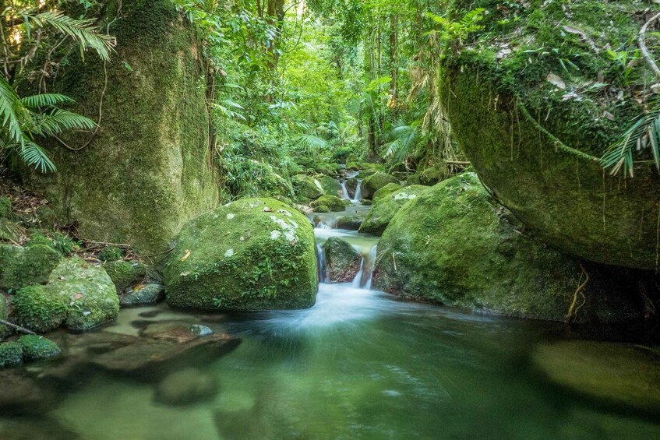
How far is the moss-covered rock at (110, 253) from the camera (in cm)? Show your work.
Opposite edges: (98, 253), (123, 253)
True size: about 30.0 cm
Size in pixels = 123 - 98 = 25 px
Focal length: about 400 px
Distance = focal length * true size / size in pixels = 400 * 30.0 / 25 = 480.0 cm
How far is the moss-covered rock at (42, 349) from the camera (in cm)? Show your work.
Opposite edges: (22, 353), (59, 346)
True size: about 31.3 cm
Size in pixels = sqrt((59 - 22)^2 + (353 - 346)^2) = 38 px
Distance = focal length * true size / size in pixels = 400 * 31.3 / 38 = 329.5 cm
